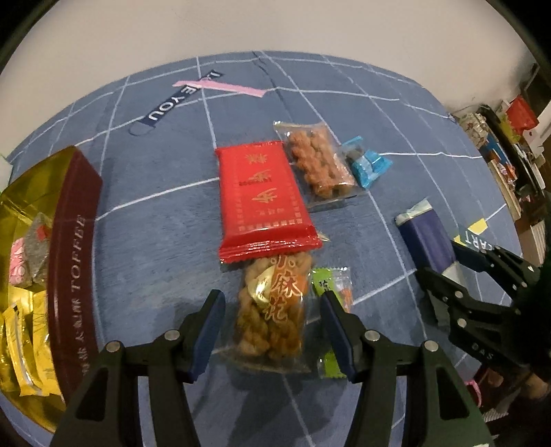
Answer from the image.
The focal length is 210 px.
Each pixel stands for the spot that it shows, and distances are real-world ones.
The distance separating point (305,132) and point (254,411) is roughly 22.6 centimeters.
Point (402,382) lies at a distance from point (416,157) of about 25.8 centimeters.
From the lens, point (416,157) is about 21.7 centimeters away.
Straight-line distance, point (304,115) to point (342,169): 10.4 centimeters.
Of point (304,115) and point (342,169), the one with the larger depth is point (304,115).
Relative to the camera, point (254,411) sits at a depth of 10.5 centimeters.
